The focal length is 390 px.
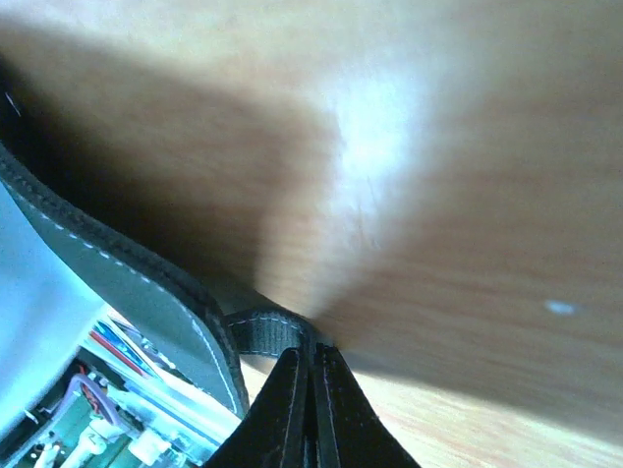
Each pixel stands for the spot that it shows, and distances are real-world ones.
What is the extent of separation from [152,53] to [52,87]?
36mm

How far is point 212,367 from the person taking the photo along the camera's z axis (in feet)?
0.319

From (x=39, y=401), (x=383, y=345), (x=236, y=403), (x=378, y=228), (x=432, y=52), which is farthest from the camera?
(x=39, y=401)

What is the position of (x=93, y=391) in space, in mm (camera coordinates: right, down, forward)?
(-264, 191, 464)

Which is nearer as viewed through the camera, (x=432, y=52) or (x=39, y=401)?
(x=432, y=52)

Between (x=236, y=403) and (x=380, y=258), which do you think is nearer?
(x=380, y=258)

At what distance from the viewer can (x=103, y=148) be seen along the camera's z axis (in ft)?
0.280

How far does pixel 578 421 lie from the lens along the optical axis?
65 millimetres

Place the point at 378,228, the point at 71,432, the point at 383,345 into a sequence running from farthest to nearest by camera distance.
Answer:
the point at 71,432
the point at 383,345
the point at 378,228

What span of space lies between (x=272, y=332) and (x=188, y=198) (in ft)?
0.123

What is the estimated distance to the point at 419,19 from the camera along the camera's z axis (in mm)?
35

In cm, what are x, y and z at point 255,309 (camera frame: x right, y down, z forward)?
(-1.3, 1.8, 9.4)

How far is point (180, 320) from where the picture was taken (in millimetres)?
83

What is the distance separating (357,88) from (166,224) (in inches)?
2.67

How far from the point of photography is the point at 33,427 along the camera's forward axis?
17.20 inches

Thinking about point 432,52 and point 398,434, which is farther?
point 398,434

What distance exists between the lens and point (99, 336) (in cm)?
30.4

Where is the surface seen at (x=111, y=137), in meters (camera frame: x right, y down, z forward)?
(-0.042, -0.020, 0.080)

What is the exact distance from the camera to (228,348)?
86mm

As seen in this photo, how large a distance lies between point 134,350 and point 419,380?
236mm

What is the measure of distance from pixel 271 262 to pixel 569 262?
0.173 ft

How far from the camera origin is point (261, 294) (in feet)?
0.311
